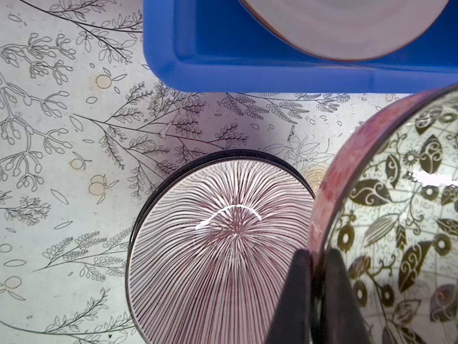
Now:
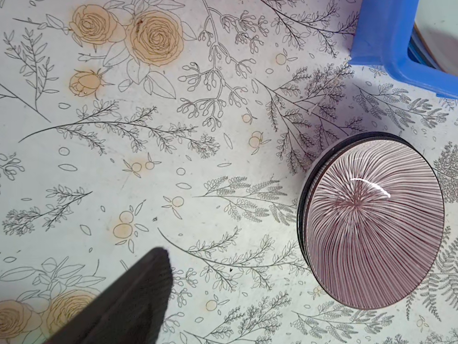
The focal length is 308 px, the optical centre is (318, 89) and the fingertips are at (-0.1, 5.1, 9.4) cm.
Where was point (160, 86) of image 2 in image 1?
out of view
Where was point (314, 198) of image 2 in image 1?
[169, 244]
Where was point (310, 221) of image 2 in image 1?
[170, 272]
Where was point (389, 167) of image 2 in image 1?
[265, 181]
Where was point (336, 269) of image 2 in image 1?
[215, 316]
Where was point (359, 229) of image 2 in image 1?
[246, 258]
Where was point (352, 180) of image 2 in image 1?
[226, 205]
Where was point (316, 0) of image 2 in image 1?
out of view
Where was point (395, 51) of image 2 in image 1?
[155, 54]
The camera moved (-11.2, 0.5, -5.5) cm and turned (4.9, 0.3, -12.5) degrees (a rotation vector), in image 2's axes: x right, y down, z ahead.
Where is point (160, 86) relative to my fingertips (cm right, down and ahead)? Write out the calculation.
Same point in image 1: out of view, so can't triangulate
Depth by eye ≈ 23.7 cm
Right of the camera = (x - centre x) * depth / focal length = (160 - 318) * 23.7 / 308 = -12.2 cm
Down from the camera = (y - centre y) * depth / focal length = (86 - 89) * 23.7 / 308 = -0.2 cm
From the fingertips = (right, down, depth) - fingertips = (-12.2, -0.2, 23.7) - (-0.1, 5.1, 9.4) = (-12.1, -5.3, 14.3) cm
Between the fingers? no
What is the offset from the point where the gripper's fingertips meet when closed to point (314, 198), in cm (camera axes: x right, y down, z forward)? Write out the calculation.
Same point in image 1: (169, 244)
Lens distortion: small
Corrected for the turn = (169, 244) rotated by (-4.9, -0.3, 12.5) degrees = (126, 240)
Shift in x = 126 - 314 = -188 px
Pixels from centre = 126 - 318 = -192 px
Depth = (focal length * move right - pixels from centre * move ahead) / shift = (308 * (-11.2) - (-192) * (-5.5)) / (-188) = (-3449.6 - 1056) / (-188) = -4505.6 / (-188) = 24.0 cm
Right of the camera ≈ -0.3 cm
Down from the camera ≈ 7.9 cm
From the fingertips = (right, down, depth) - fingertips = (-0.3, 7.9, 24.0) - (-0.1, 5.1, 9.4) = (-0.2, 2.8, 14.6) cm
Between the fingers? no
